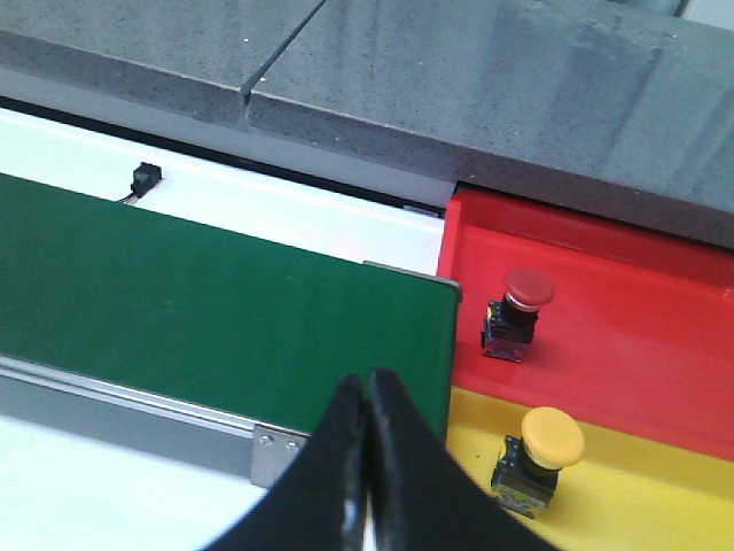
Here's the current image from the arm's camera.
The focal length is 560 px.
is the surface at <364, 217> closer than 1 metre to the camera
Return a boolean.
true
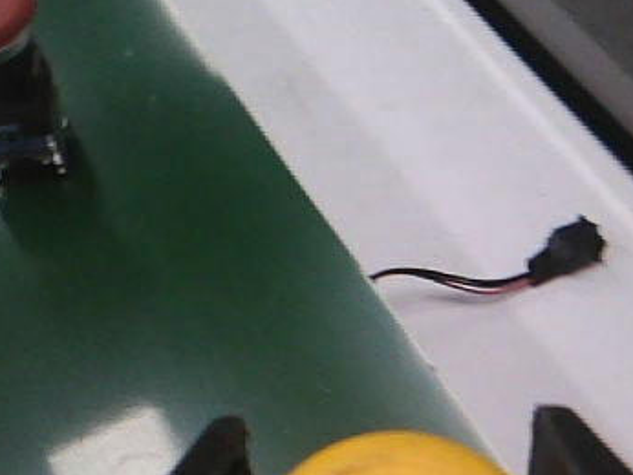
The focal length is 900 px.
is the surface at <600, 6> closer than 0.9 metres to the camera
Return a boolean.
true
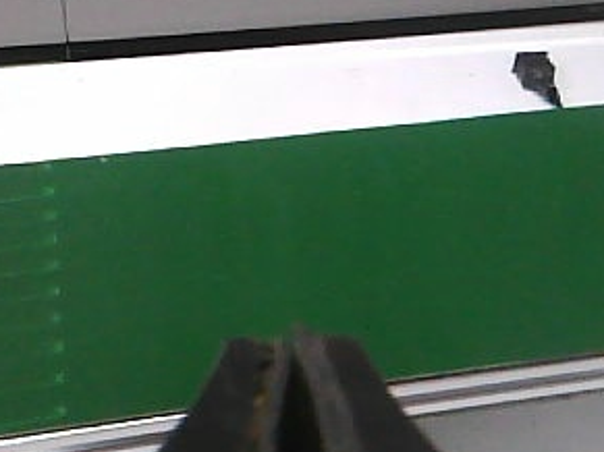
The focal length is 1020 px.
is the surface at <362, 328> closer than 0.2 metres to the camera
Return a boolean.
false
